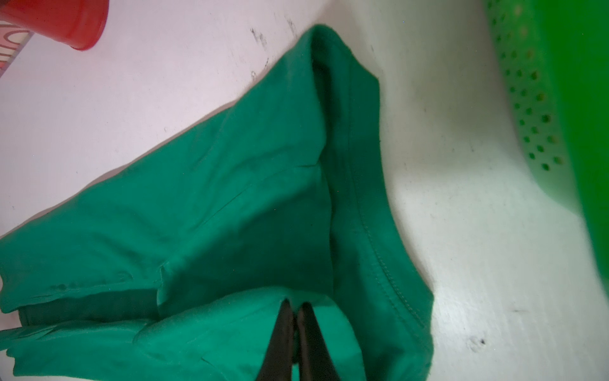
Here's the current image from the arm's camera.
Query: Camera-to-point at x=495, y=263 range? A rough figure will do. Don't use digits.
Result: Twelve centimetres.
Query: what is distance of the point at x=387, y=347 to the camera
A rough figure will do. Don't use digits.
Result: Fourteen centimetres.
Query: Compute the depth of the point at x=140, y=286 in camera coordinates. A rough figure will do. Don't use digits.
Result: Twenty-four centimetres.
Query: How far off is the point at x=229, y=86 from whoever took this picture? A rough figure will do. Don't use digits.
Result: Seventeen centimetres.
